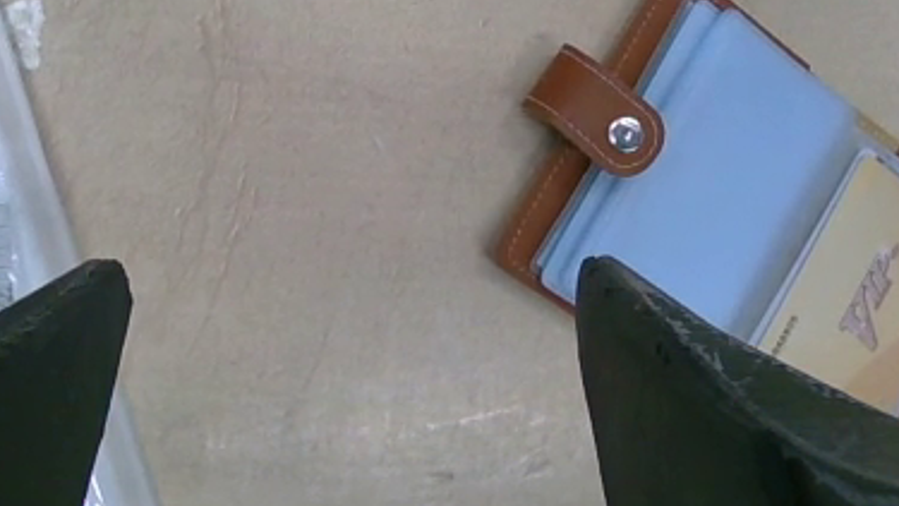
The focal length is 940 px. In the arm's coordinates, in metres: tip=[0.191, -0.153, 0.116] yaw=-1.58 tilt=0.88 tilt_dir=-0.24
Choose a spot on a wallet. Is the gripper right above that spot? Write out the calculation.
Wallet: pixel (715, 169)
Going straight down, the gripper lands at: (261, 225)
Offset right in the picture ≈ 0.129 m
Offset up in the picture ≈ 0.014 m
Picture right, in the arm's axes = (cos(yaw), sin(yaw)) = (cos(-1.58), sin(-1.58)) = (-0.009, -1.000)
Picture up, in the arm's axes = (-sin(yaw), cos(yaw)) = (1.000, -0.009)
Move = offset right × picture right + offset up × picture up = 0.129 × (-0.009, -1.000) + 0.014 × (1.000, -0.009) = (0.013, -0.129) m
Target = tip + move = (0.191, -0.153) + (0.013, -0.129) = (0.204, -0.282) m
Distance to move = √(0.013² + (-0.129)²) = 0.130 m
Lined up (within 0.02 m)? 0.130 ≥ 0.02, so no
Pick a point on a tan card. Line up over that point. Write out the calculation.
Tan card: pixel (876, 288)
Going straight down, the gripper lands at: (261, 225)
Offset right in the picture ≈ 0.190 m
Offset up in the picture ≈ -0.023 m
Picture right, in the arm's axes = (cos(yaw), sin(yaw)) = (cos(-1.58), sin(-1.58)) = (-0.009, -1.000)
Picture up, in the arm's axes = (-sin(yaw), cos(yaw)) = (1.000, -0.009)
Move = offset right × picture right + offset up × picture up = 0.190 × (-0.009, -1.000) + (-0.023) × (1.000, -0.009) = (-0.025, -0.190) m
Target = tip + move = (0.191, -0.153) + (-0.025, -0.190) = (0.166, -0.343) m
Distance to move = √((-0.025)² + (-0.190)²) = 0.192 m
Lined up already (within 0.02 m)? 0.192 ≥ 0.02, so no
